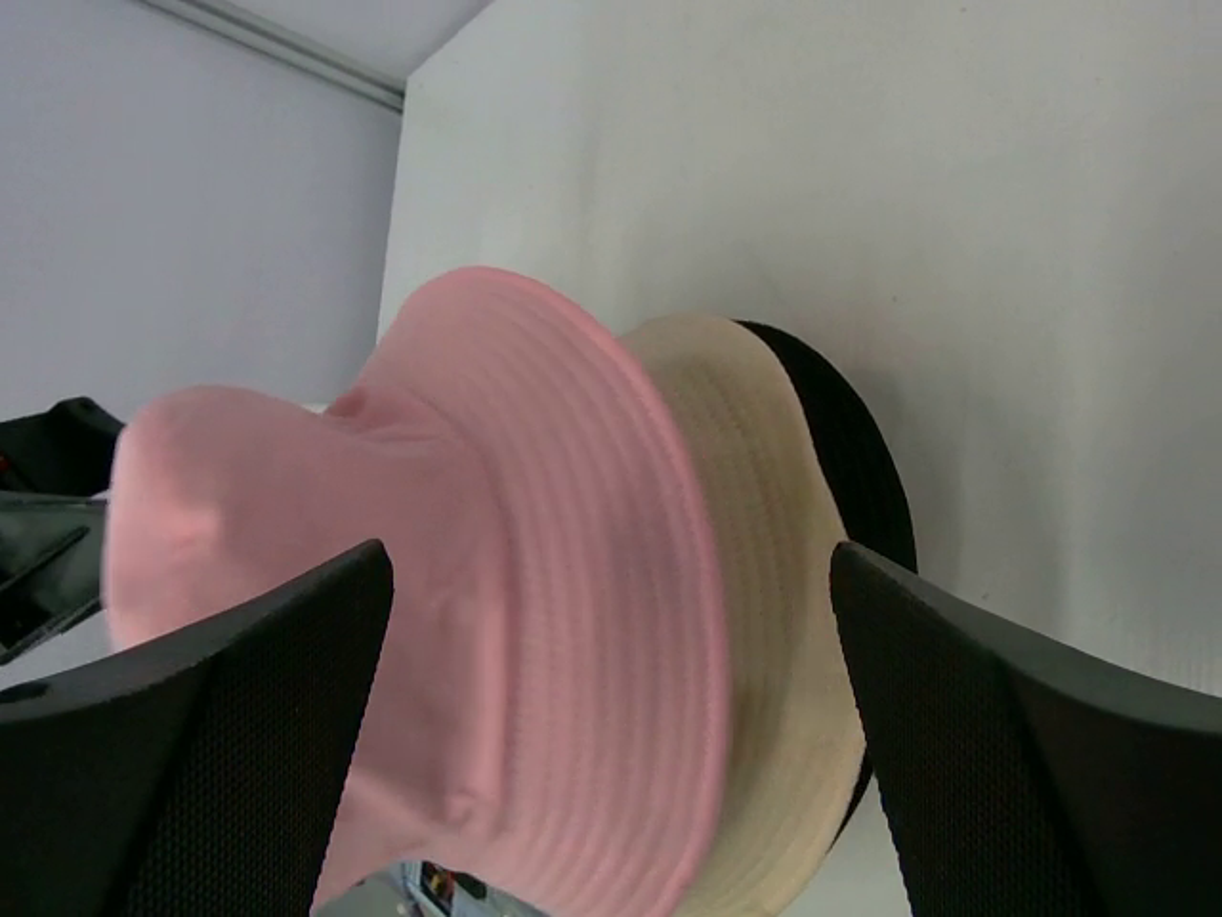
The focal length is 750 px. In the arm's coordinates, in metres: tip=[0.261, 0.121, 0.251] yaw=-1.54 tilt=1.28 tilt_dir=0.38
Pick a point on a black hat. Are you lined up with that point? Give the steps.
Black hat: pixel (860, 459)
Where the gripper would land if lowered straight down: (1047, 588)
Gap right in the image ≈ -0.036 m
Gap up in the image ≈ 0.048 m
Image right, in the arm's axes = (cos(yaw), sin(yaw)) = (cos(-1.54), sin(-1.54)) = (0.031, -1.000)
Image up, in the arm's axes = (-sin(yaw), cos(yaw)) = (1.000, 0.031)
Move = gap right * image right + gap up * image up = -0.036 * (0.031, -1.000) + 0.048 * (1.000, 0.031) = (0.047, 0.037) m
Goal = tip + move = (0.261, 0.121) + (0.047, 0.037) = (0.308, 0.158) m
Length of the move = sqrt(0.047^2 + 0.037^2) = 0.060 m
Lined up (within 0.02 m)? 0.060 >= 0.02, so no
